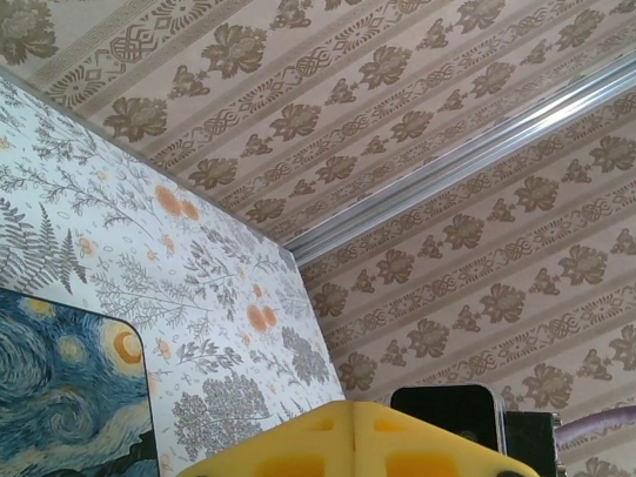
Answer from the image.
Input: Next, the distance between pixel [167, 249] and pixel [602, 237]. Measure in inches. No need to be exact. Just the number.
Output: 25
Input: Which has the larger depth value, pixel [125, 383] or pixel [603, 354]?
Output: pixel [603, 354]
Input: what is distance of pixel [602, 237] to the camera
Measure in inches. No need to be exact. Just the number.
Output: 27
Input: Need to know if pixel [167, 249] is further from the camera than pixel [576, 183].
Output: no
